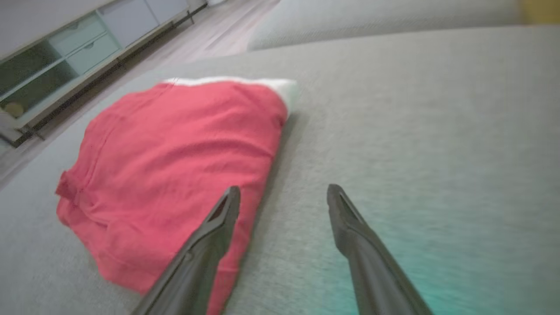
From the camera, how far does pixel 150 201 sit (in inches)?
5.23

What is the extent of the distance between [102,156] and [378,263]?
7.33 inches

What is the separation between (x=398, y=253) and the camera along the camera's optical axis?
0.104 metres

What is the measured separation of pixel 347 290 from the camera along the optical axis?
0.336ft

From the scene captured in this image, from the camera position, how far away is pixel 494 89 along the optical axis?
5.83 inches

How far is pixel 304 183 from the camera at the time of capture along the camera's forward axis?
0.469 ft

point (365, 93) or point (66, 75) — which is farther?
point (66, 75)

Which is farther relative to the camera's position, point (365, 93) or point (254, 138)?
point (365, 93)

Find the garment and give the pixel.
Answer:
(175, 161)

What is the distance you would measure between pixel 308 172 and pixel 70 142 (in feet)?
1.309

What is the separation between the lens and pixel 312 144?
0.162 metres

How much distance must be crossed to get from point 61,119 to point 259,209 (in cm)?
233.2

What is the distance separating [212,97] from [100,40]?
2.310 metres

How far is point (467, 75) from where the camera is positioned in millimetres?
164

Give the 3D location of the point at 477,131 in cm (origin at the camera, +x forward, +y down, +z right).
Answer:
(13.0, -2.8, 12.3)

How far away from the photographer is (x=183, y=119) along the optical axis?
5.96 inches

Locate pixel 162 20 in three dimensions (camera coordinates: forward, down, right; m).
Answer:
(2.116, -1.561, -1.185)

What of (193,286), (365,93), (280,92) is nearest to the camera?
(193,286)
